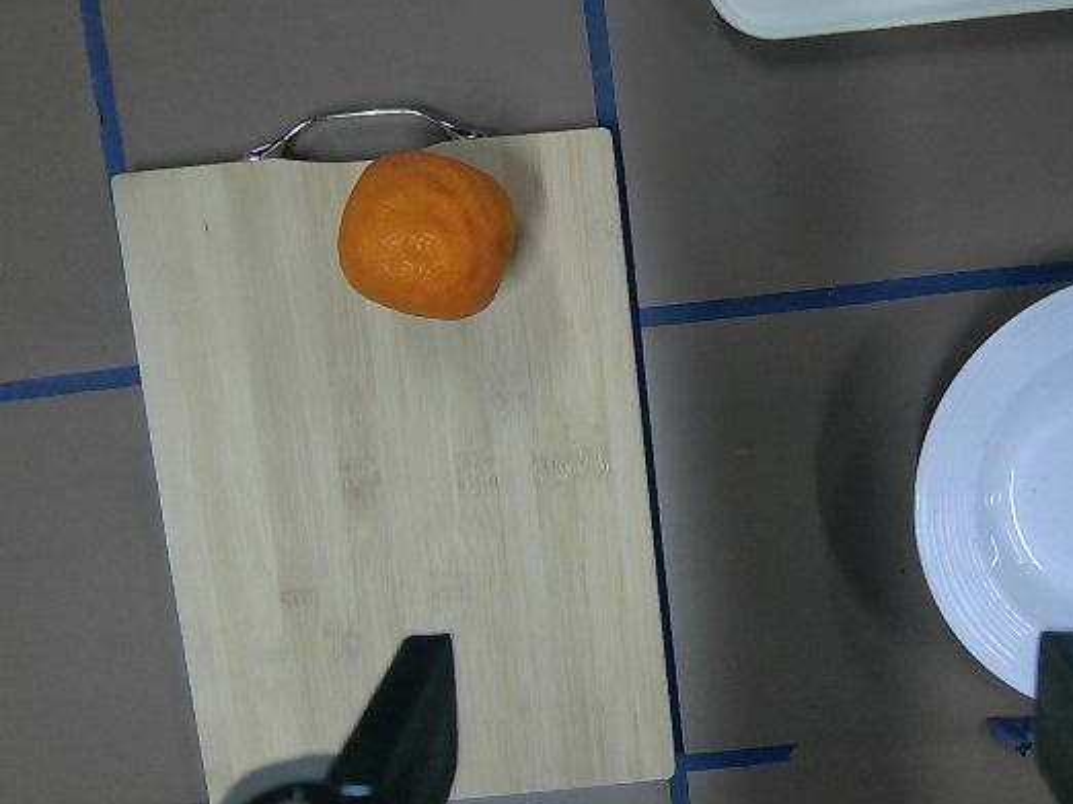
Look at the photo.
Query: How far off is the orange from whoever took this picture? Reply in plain English.
Result: Depth: 0.391 m.
Query: the orange, width
Reply in plain English.
Result: About 0.069 m.
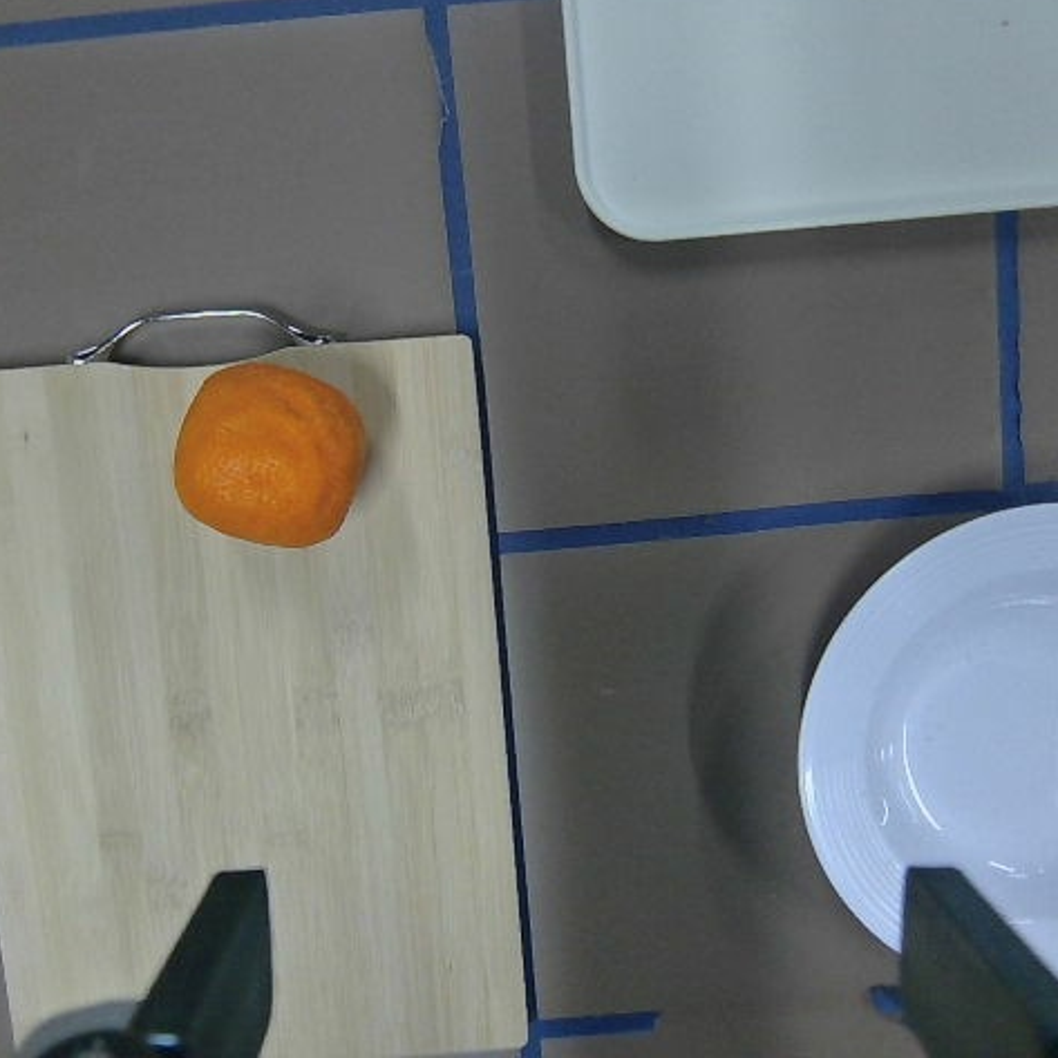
Query: How far off is the orange from whoever took this picture? Reply in plain English.
Result: Depth: 0.387 m.
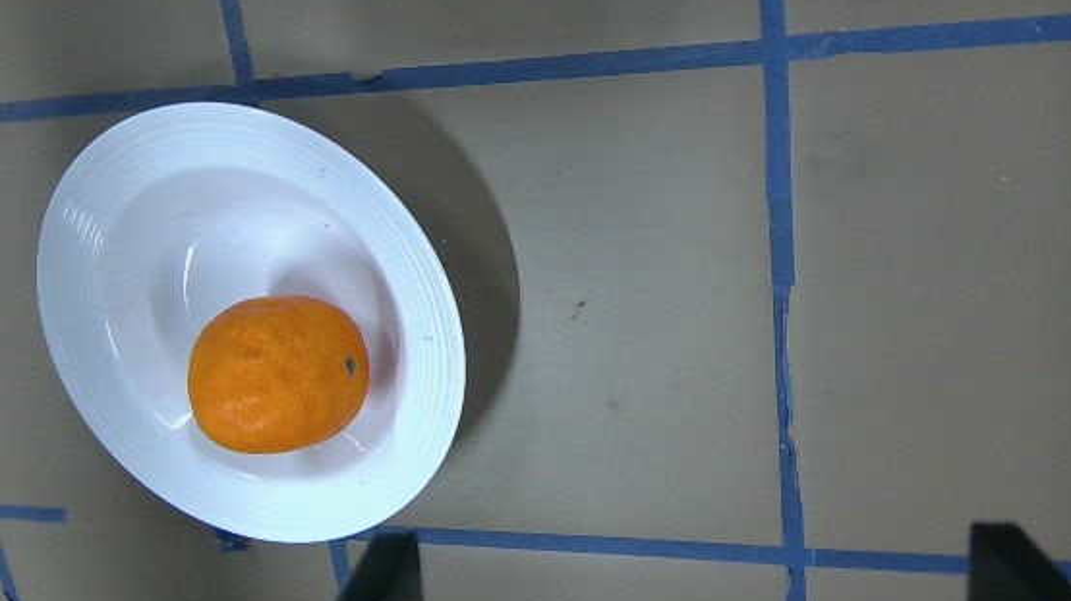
Query: How far off is the orange from whoever took this picture? Reply in plain English.
Result: Depth: 0.383 m.
